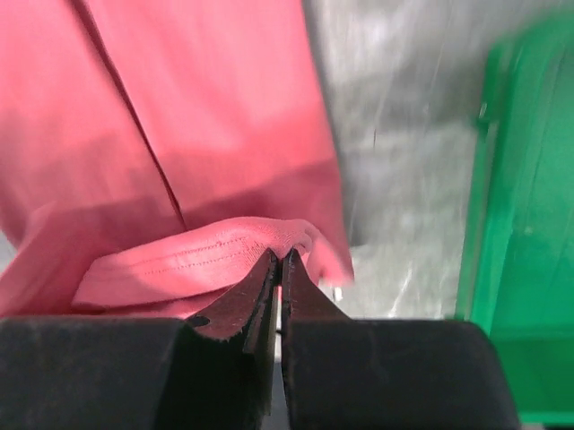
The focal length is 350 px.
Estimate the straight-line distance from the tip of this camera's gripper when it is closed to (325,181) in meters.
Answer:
0.072

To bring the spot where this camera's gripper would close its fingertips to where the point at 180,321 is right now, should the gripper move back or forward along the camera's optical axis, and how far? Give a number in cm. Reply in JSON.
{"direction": "back", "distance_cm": 11.4}

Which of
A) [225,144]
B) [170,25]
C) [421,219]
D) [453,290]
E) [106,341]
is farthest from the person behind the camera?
[453,290]

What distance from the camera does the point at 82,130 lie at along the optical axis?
0.679 ft

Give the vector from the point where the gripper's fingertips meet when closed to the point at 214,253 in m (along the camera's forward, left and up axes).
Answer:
(0.023, 0.034, -0.001)

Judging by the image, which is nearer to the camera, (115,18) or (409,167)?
(115,18)

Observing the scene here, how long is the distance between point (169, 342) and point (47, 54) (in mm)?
218

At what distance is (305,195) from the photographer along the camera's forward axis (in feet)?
0.680

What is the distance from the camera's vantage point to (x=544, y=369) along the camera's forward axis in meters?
0.276

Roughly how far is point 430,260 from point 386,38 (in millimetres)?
147

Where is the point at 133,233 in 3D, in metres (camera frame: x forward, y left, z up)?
(0.236, 0.108, -0.014)

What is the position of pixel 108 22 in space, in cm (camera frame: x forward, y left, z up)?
(17.2, 9.1, 9.4)

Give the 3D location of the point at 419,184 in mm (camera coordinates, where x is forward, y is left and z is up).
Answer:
(214, -76, 18)

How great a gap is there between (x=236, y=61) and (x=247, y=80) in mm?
10

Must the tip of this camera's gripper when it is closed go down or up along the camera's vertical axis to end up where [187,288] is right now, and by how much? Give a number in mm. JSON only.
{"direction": "down", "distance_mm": 22}

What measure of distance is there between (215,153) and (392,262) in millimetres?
141

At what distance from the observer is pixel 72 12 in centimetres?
17.4

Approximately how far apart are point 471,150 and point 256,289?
0.161 m

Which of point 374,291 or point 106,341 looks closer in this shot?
point 106,341

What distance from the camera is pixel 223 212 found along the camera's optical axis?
21.7cm

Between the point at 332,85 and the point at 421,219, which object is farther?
the point at 421,219

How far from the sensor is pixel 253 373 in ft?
0.203

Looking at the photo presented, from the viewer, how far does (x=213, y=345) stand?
4.2 centimetres

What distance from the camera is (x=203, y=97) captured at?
0.185 m

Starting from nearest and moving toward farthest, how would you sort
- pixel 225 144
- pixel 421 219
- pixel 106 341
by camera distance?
pixel 106 341, pixel 225 144, pixel 421 219

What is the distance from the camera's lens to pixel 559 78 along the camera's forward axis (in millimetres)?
174

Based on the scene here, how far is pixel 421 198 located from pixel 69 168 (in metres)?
0.221
